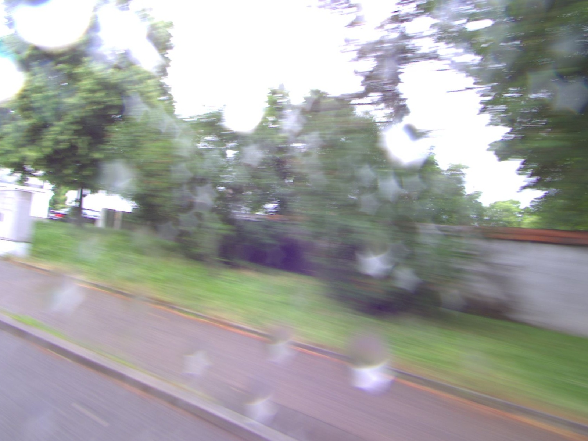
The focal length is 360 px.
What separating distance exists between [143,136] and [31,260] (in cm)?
370

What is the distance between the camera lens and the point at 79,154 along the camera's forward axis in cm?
1041

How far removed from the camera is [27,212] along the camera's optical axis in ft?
25.8

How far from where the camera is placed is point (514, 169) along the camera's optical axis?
12133 mm

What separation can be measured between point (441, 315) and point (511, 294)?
148 cm

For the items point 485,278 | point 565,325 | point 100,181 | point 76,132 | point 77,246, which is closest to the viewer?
point 565,325

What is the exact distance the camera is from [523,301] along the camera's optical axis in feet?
23.2

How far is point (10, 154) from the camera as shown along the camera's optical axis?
10.6m

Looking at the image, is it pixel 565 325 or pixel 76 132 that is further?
pixel 76 132

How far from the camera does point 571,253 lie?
22.0 feet

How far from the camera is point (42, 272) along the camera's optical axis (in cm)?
697

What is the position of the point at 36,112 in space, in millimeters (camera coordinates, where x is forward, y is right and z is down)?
(9972, -7171, -2902)

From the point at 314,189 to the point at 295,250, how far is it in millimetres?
5698

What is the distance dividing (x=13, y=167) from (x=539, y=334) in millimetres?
13697

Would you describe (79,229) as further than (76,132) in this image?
Yes

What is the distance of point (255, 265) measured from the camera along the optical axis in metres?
11.9

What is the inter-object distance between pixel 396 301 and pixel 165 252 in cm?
705

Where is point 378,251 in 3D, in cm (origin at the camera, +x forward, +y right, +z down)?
(533, 123, 43)

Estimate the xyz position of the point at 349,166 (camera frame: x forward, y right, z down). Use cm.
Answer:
(519, 79, -74)

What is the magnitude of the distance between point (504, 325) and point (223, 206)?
613 cm

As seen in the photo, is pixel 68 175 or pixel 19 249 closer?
pixel 19 249

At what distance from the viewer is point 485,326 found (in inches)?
247

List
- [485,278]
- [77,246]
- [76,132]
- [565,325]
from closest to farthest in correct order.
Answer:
1. [565,325]
2. [485,278]
3. [77,246]
4. [76,132]
